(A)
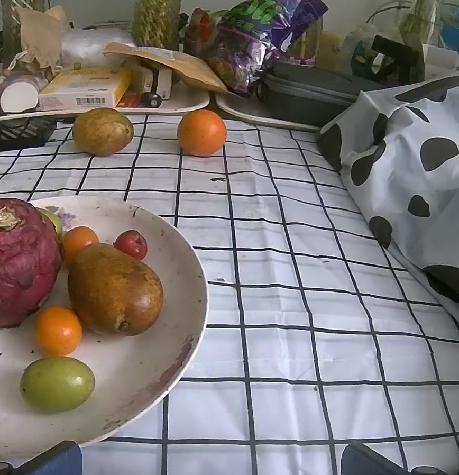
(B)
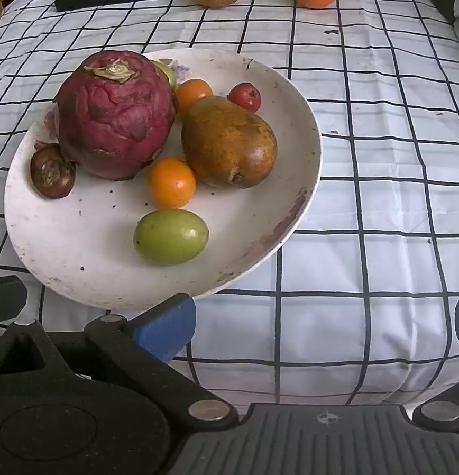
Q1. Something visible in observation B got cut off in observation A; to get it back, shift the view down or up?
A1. down

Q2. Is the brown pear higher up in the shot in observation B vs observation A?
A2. yes

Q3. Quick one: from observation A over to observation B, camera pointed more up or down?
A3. down

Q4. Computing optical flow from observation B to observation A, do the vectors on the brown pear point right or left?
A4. left

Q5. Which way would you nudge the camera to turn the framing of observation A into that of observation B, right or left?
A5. left

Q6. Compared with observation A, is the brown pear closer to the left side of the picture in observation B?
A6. no

